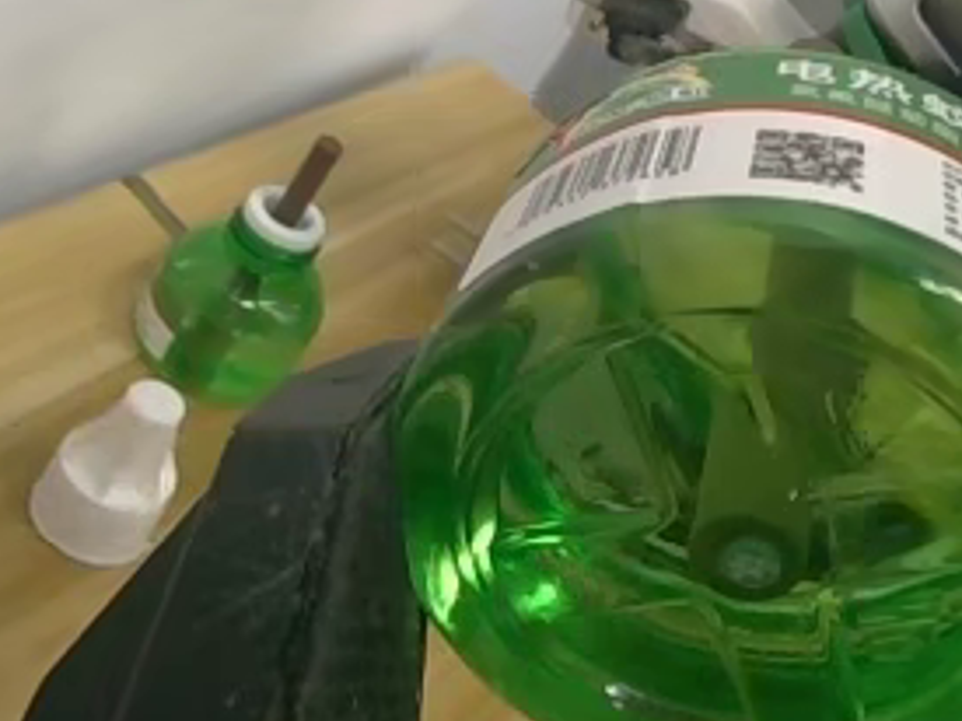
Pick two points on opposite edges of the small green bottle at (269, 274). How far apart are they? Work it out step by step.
Real size: about 3.8 cm
Edge pixels: (199, 227), (318, 307)
Apparent size = sqrt((318 - 199)^2 + (307 - 227)^2) = 143 px
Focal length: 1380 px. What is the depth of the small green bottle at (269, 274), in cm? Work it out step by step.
Distance from the camera = focal length * real size / apparent size = 1380 * 3.8 / 143 = 36.7 cm
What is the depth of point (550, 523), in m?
0.09
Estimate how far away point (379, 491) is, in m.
0.08
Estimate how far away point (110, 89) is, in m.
0.41
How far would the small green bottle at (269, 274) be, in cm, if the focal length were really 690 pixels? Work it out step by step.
Distance from the camera = focal length * real size / apparent size = 690 * 3.8 / 143 = 18.3 cm
